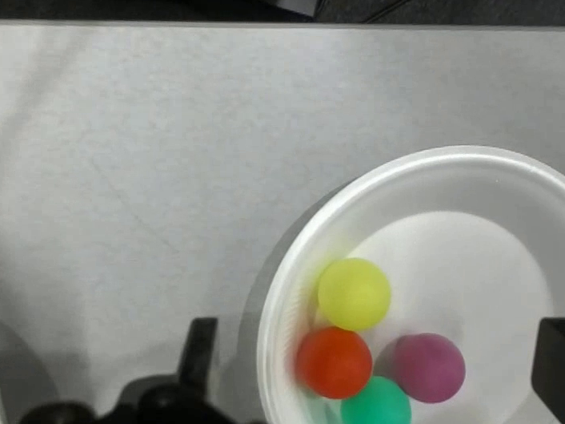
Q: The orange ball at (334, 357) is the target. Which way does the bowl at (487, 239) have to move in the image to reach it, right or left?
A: left
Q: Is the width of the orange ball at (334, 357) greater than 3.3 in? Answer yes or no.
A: No.
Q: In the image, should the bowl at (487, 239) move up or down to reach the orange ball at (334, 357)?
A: down
